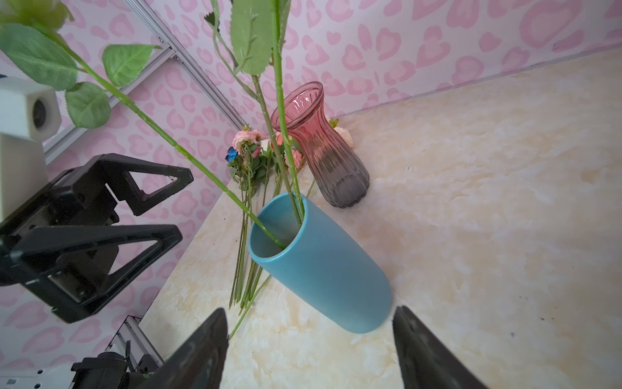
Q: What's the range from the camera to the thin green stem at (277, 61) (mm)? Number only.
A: 136
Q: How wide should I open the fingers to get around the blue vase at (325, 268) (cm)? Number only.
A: 8
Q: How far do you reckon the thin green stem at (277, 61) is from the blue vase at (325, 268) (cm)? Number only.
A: 16
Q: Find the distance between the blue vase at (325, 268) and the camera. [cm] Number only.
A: 20
